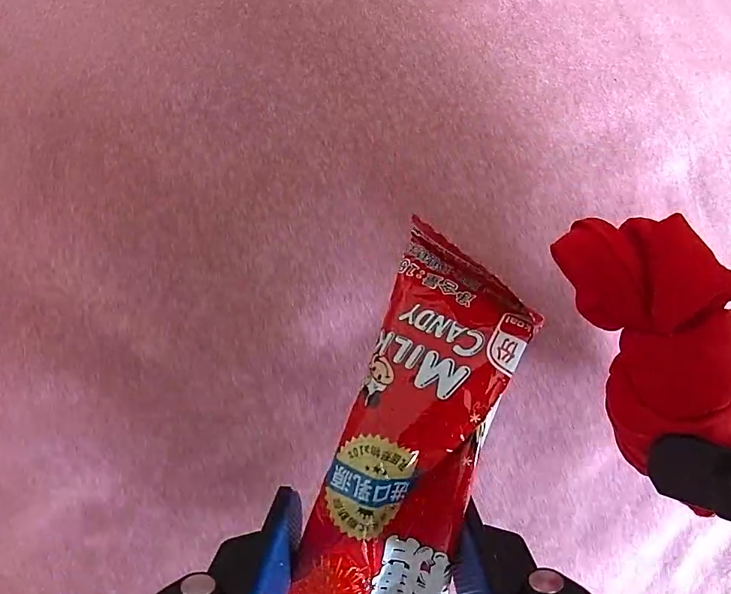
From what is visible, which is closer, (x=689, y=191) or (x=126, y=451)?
(x=126, y=451)

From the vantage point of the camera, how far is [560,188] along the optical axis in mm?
209

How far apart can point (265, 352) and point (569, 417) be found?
138 mm

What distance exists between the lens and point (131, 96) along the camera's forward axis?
0.179m

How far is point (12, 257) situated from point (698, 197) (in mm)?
367

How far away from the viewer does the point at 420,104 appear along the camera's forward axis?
202mm

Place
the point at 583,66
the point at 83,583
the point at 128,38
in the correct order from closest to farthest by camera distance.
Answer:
the point at 83,583, the point at 128,38, the point at 583,66

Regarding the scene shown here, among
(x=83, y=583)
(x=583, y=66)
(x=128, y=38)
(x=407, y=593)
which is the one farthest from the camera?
(x=583, y=66)

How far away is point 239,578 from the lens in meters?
0.071

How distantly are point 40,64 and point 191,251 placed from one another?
5.74 inches

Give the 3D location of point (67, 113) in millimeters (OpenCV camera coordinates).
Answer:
(-138, -94, 173)

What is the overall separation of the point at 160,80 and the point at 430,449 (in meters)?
0.194

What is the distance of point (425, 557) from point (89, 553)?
0.507 ft

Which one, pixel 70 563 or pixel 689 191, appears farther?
pixel 689 191

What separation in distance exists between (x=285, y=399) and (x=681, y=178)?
10.14 inches

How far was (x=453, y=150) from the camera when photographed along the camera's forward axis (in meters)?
0.201

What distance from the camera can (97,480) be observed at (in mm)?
156

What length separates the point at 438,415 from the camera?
0.100 meters

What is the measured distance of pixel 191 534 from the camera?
159 millimetres

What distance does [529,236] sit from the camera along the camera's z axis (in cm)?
20.2

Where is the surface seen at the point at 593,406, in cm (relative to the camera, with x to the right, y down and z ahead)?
(10.8, 4.8, 19.6)

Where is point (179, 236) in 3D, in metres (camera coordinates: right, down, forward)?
(-0.074, -0.026, 0.175)

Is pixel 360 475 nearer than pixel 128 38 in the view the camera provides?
Yes
